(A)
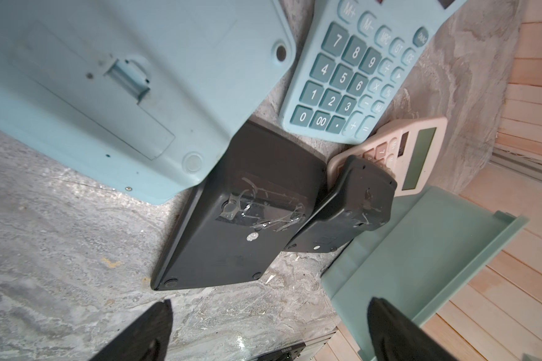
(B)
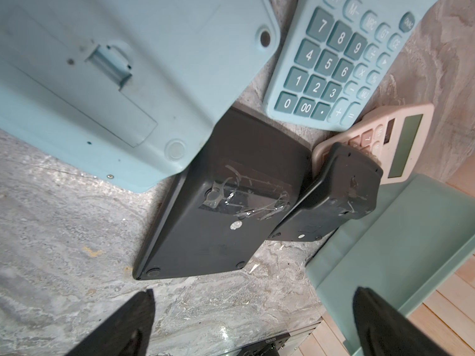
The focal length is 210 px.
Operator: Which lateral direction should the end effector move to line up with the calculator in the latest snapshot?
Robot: Right.
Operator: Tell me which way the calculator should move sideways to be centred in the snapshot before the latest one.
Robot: Left.
